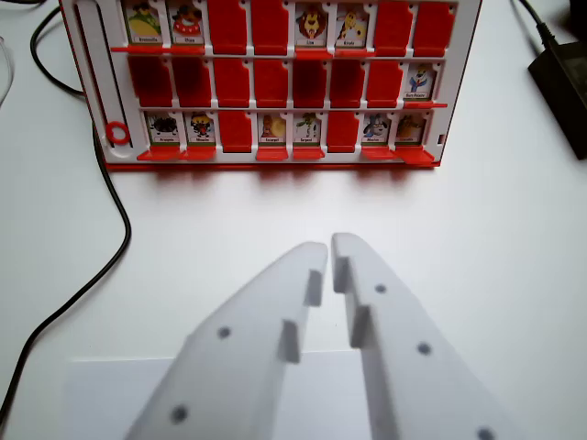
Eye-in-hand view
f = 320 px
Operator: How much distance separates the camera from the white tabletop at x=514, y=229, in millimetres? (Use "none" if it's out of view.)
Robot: ~300 mm
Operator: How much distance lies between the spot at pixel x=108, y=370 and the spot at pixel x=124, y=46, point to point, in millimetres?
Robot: ~247 mm
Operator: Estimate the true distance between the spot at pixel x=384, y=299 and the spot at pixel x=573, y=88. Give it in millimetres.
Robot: ~378 mm
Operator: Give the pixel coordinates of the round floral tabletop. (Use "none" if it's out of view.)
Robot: none
